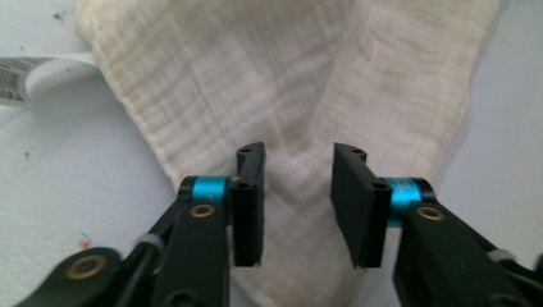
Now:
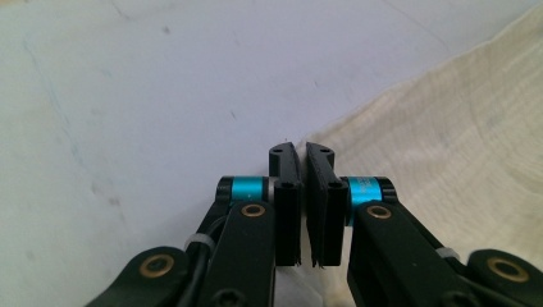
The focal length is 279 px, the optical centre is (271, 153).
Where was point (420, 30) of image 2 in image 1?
out of view
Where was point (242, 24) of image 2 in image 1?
out of view
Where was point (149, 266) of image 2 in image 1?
on the gripper
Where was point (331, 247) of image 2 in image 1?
on the gripper
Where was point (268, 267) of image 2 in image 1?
on the gripper
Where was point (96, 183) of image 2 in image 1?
out of view
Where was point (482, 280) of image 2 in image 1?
on the gripper
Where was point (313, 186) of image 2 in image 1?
on the gripper
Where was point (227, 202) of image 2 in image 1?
on the gripper
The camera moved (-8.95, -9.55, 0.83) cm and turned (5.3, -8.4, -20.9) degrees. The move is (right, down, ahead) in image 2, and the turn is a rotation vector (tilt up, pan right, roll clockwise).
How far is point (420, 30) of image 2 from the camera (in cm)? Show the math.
Match in image 1: out of view, so can't triangulate
Depth by eye ≈ 24.4 cm
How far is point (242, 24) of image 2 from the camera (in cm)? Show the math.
Match in image 1: out of view, so can't triangulate
Depth by eye ≈ 23.1 cm
